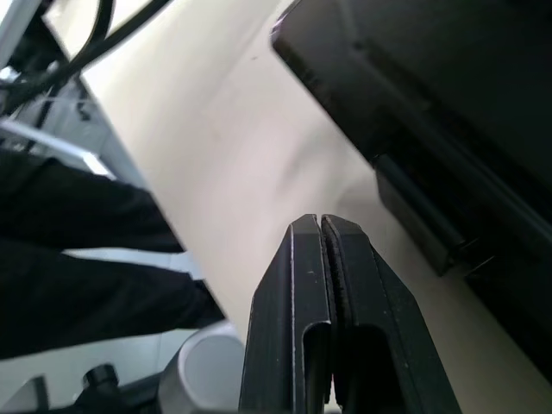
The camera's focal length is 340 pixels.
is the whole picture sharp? no, it's soft and a bit blurry, especially in the background.
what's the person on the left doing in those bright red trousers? the trousers are actually black, and the person just seems to be beside the table.
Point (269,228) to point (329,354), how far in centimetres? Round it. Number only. 8
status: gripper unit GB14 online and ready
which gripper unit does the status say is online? unit GB14
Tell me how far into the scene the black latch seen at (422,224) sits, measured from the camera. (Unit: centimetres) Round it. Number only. 8
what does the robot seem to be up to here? it's hard to say for sure, but the empty gripper is over a pale surface near a dark object, maybe about to interact with it.
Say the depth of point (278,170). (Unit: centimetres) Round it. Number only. 14
